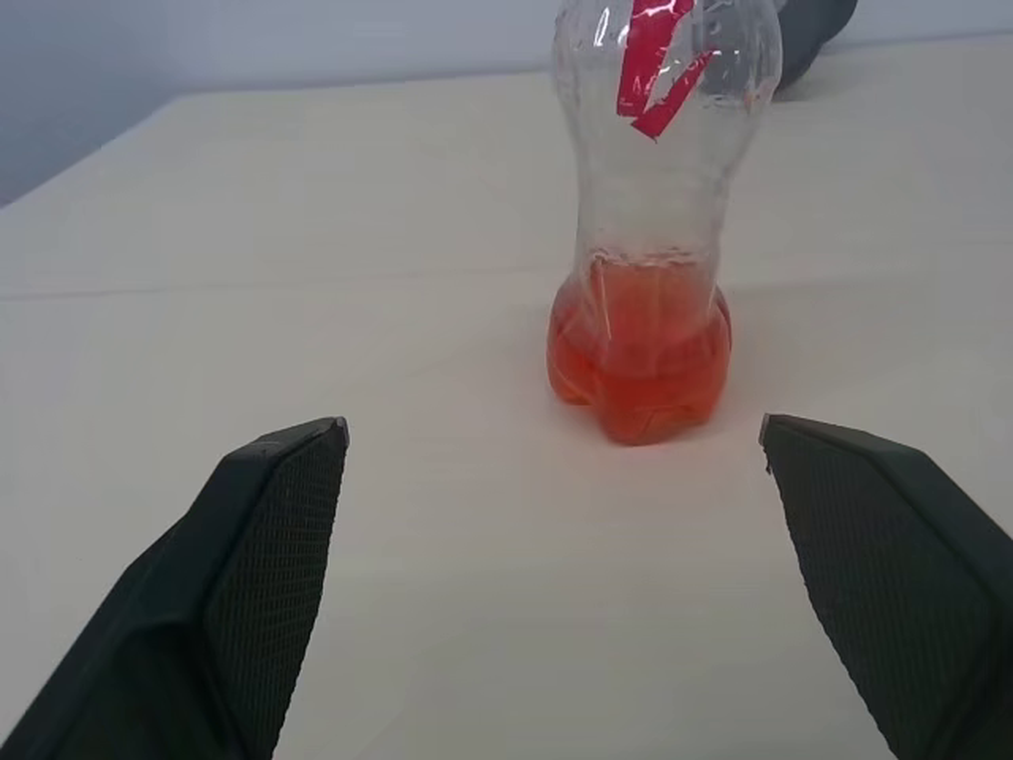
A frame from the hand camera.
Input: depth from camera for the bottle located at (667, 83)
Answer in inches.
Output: 5.6 in
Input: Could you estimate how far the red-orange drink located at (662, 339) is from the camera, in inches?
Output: 7.5 in
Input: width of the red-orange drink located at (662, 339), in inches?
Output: 2.3 in
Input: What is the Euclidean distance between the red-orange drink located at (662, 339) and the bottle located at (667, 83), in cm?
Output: 7.5 cm
